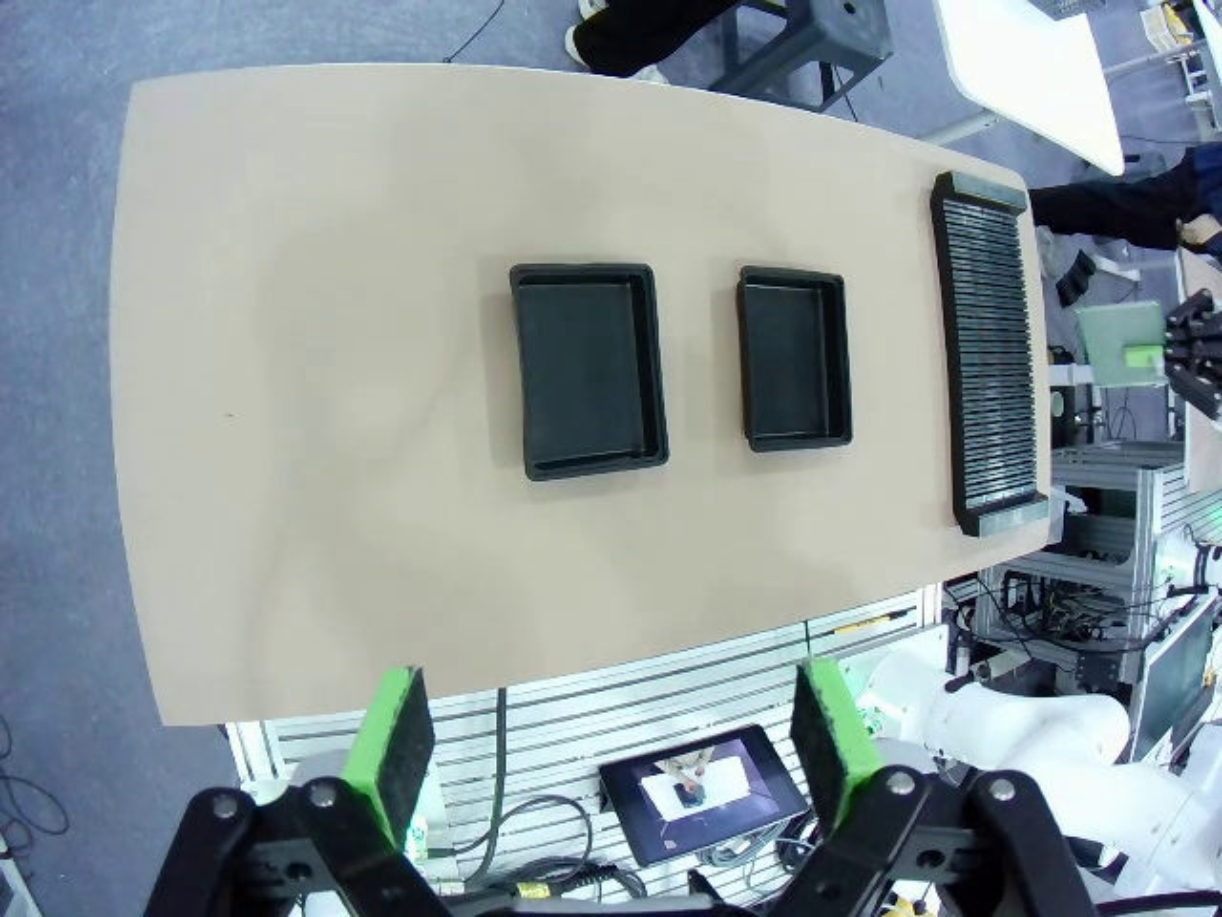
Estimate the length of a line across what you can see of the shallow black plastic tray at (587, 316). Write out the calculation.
Actual size ≈ 18.8 cm
Edges: (581, 266), (597, 472)
Size in pixels = √((597 − 581)² + (472 − 266)²) = 207 px
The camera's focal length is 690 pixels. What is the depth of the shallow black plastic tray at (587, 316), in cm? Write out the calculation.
Depth = focal length × actual size / size in pixels = 690 × 18.8 / 207 = 62.7 cm
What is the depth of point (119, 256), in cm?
46.8
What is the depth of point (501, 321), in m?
0.604
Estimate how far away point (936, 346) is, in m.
0.813
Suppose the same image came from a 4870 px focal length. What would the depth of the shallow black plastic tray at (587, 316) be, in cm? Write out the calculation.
Depth = focal length × actual size / size in pixels = 4870 × 18.8 / 207 = 442.3 cm
